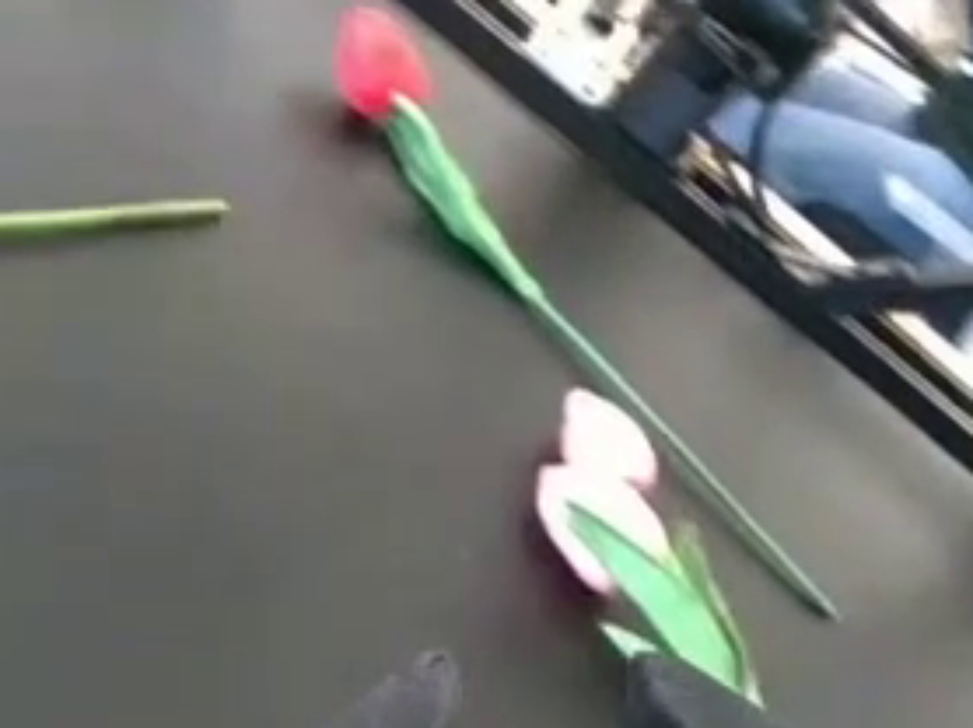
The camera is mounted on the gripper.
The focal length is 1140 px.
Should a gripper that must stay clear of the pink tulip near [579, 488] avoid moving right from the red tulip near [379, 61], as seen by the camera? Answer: yes
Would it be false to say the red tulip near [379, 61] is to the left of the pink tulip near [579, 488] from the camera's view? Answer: no
